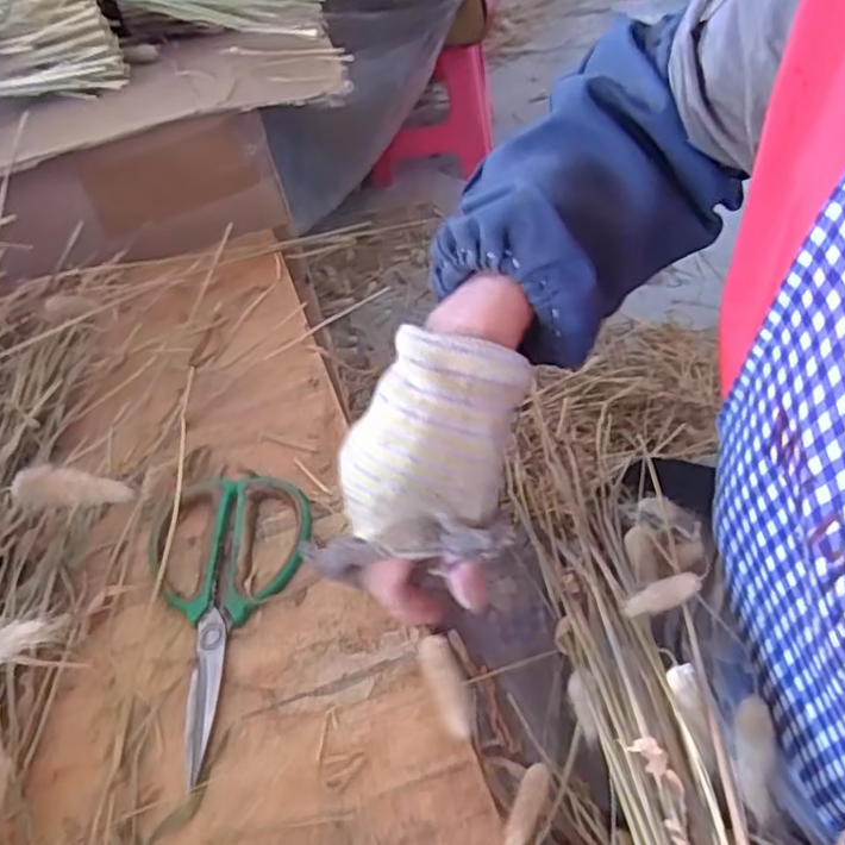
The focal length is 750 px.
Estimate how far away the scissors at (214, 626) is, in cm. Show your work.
Edges: (313, 517), (186, 785)
Real span parallel to the image plane ~ 15.1 cm
Span in the image = sqrt((313 - 186)**2 + (785 - 517)**2) = 297 px
Depth = focal length * real span / span in the image = 750 * 15.1 / 297 = 38.1 cm
